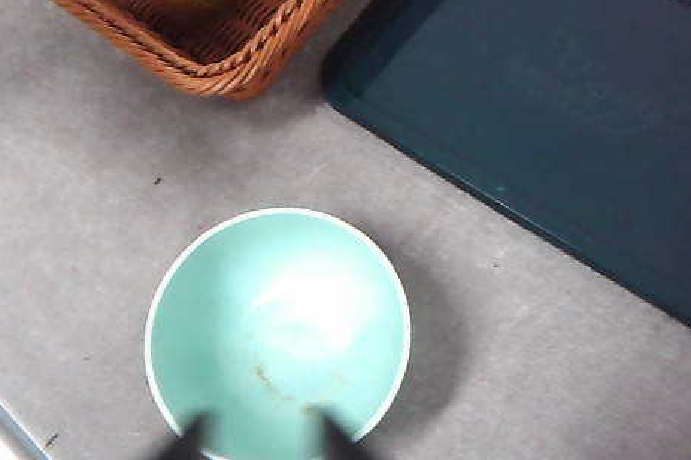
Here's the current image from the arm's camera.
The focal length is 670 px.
- the bowl_width (inches): 4.8
- depth to the tray (inches): 14.0
- camera-to-bowl distance (inches): 13.8
